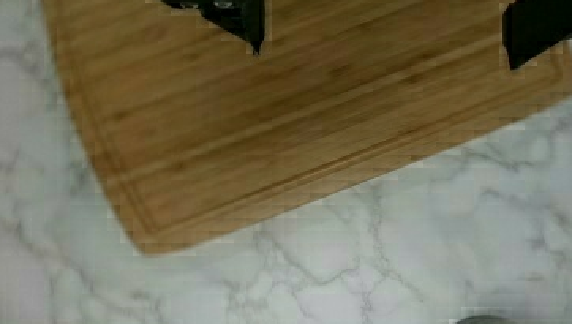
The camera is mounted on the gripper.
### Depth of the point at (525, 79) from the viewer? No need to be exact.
~17 in

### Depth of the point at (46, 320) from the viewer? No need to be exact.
~16 in

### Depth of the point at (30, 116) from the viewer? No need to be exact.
~17 in

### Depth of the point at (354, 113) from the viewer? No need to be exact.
~17 in

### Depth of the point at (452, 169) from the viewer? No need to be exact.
~17 in

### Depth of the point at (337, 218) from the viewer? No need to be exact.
~16 in

